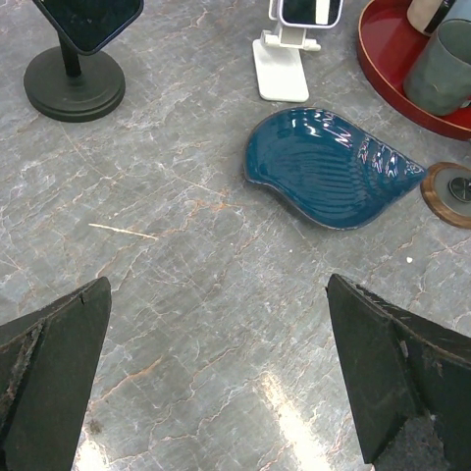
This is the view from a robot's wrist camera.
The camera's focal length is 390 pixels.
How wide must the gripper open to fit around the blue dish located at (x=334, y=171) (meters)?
roughly 0.167m
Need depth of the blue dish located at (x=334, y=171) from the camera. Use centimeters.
roughly 44.7cm
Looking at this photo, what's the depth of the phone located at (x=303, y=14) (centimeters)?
roughly 44.0cm
